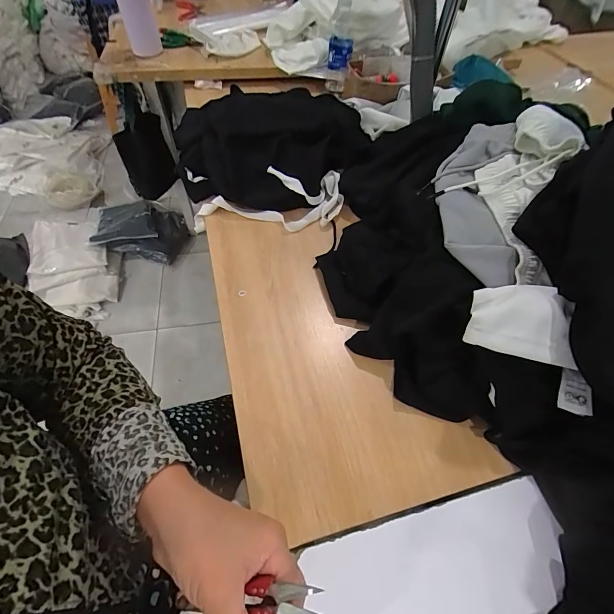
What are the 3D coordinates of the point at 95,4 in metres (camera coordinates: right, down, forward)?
(-0.710, -1.018, 1.152)

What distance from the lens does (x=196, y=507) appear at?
234 millimetres

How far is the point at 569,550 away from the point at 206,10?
153.5cm

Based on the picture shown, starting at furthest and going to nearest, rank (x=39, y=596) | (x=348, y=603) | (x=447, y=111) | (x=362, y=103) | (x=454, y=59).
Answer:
(x=454, y=59) > (x=362, y=103) > (x=447, y=111) > (x=348, y=603) > (x=39, y=596)

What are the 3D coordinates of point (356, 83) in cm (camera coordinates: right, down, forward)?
(11.9, -54.1, 82.8)

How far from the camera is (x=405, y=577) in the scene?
0.338 metres

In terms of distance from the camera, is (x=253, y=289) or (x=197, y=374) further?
(x=197, y=374)

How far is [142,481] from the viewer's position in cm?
24.5

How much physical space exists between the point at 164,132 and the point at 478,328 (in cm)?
119.5

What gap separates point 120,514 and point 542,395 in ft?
1.396

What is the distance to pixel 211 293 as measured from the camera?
138.9 centimetres

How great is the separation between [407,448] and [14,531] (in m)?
0.367

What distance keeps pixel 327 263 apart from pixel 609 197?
35.2 centimetres

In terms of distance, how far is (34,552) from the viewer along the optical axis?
0.196 m

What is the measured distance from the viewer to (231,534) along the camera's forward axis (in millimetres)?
226

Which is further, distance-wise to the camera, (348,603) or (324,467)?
(324,467)

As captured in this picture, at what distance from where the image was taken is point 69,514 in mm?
231

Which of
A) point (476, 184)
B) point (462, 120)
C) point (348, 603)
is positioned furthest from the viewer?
point (462, 120)

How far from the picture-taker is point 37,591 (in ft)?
0.607

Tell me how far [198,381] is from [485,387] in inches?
39.96

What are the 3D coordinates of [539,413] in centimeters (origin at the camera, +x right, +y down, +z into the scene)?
(26.4, 12.1, 38.9)

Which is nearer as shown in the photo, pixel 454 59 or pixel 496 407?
pixel 496 407

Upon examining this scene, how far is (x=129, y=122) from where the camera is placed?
1090mm
